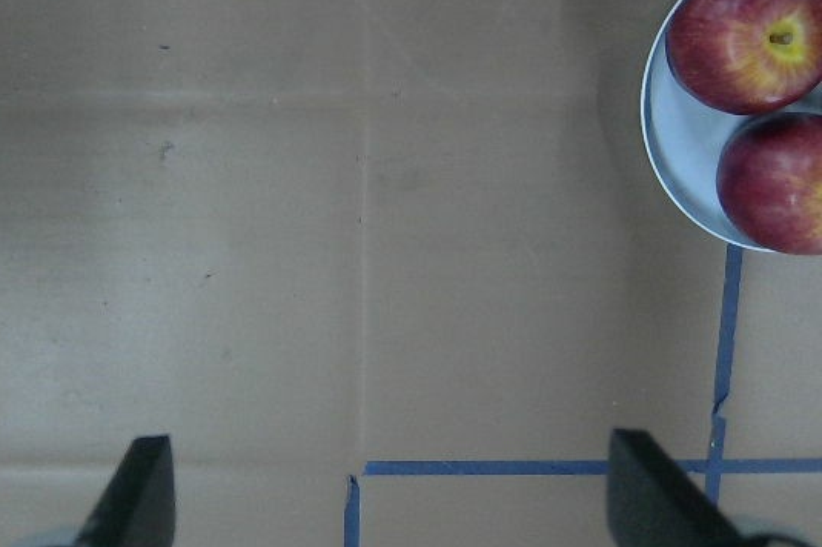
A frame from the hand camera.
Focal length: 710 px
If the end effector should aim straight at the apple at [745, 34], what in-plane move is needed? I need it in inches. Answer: right 7.6, up 4.6
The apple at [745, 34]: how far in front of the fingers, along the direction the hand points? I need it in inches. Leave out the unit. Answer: 8.3
